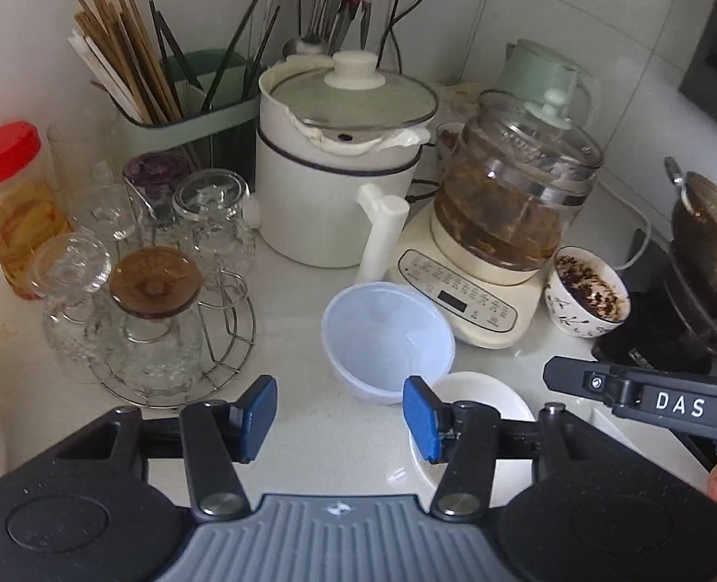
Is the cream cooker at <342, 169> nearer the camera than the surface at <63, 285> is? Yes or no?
No
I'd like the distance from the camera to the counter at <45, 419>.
10.3 inches
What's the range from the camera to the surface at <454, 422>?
4.2 inches
